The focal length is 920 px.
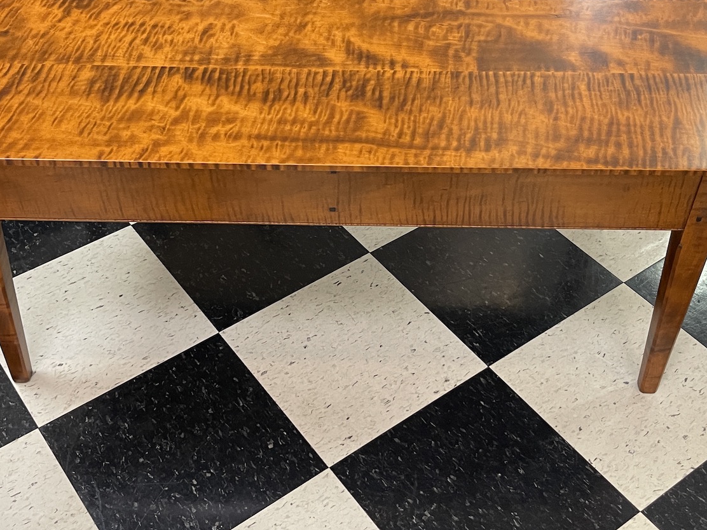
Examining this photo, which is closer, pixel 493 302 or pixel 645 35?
pixel 645 35

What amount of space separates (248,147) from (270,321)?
55cm

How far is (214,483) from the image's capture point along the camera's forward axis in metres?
1.42

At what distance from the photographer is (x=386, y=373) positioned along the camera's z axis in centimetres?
156

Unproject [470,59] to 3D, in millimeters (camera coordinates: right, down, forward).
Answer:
(167, -294, 1292)

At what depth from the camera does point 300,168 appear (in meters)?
1.14

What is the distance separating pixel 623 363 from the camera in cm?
158

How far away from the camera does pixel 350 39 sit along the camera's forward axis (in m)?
1.32

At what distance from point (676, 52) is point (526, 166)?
0.36 meters

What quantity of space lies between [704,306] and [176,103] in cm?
103

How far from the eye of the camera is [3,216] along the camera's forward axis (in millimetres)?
1268

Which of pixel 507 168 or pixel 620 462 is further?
pixel 620 462

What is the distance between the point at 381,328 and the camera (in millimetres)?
1629

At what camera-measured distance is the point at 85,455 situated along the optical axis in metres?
1.45

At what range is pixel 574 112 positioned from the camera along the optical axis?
1210 millimetres

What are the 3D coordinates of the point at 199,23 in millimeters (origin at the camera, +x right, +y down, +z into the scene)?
(-229, -361, 1346)

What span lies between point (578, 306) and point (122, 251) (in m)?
0.87

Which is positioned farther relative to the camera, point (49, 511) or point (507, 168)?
point (49, 511)

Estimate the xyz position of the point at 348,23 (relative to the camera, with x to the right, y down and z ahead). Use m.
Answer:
(-0.01, -0.36, 1.35)

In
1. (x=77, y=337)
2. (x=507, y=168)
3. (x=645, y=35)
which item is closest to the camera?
(x=507, y=168)

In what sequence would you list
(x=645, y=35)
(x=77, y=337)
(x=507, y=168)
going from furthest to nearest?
1. (x=77, y=337)
2. (x=645, y=35)
3. (x=507, y=168)

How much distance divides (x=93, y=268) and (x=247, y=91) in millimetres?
657

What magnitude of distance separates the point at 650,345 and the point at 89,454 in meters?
0.90
